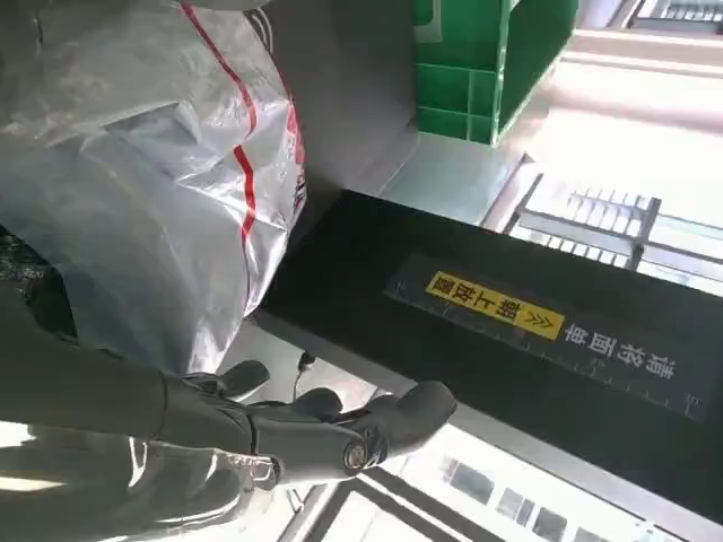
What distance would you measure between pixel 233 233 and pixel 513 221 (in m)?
2.871

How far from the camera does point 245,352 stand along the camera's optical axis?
381 millimetres

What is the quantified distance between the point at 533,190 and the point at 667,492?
293.6 cm

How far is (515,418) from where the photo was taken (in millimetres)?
273

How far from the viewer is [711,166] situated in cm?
245.7

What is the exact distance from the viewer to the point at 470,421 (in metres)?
0.287

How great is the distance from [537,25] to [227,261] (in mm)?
569

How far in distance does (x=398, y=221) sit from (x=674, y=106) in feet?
8.414

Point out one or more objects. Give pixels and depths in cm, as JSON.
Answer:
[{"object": "parcel", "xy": [160, 203], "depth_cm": 18.3}]

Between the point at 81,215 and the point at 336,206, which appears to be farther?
the point at 336,206

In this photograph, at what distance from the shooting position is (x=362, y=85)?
405mm

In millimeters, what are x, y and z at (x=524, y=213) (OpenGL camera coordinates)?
(943, 332, -2926)

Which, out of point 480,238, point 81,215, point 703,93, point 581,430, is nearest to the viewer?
point 81,215

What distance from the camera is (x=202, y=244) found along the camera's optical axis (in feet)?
0.683

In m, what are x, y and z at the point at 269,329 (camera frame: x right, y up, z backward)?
(-0.071, -0.044, -0.368)

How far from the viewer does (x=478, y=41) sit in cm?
44.2

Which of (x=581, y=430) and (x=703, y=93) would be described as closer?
(x=581, y=430)

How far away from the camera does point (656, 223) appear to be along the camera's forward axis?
2627 mm
